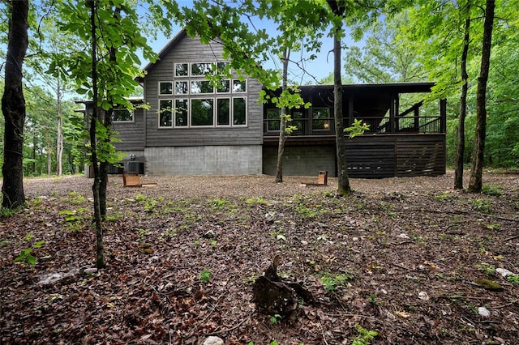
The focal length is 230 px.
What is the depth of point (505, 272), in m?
2.675
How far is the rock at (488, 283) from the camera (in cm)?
245.9
